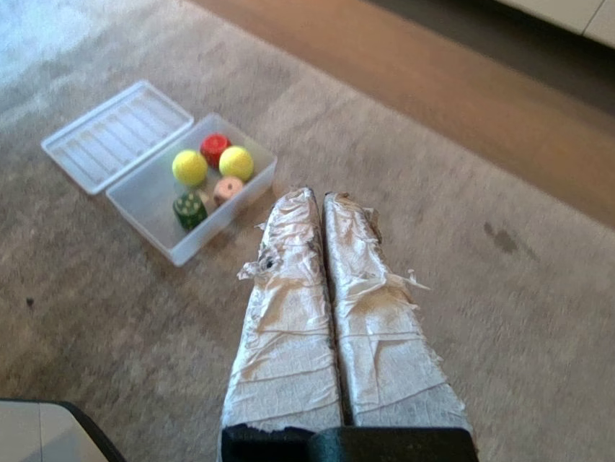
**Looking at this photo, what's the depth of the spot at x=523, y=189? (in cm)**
95.9 cm

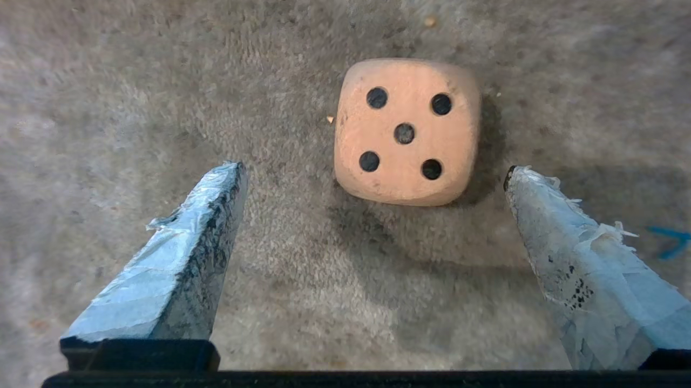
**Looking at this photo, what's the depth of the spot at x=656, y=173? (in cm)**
17.0 cm

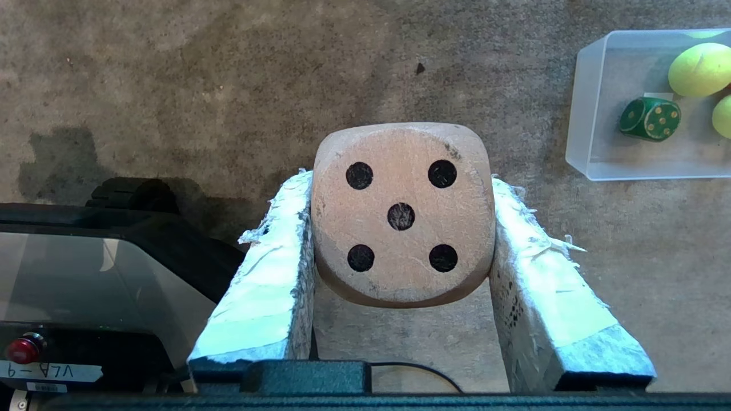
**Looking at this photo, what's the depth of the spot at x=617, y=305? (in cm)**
63.4 cm

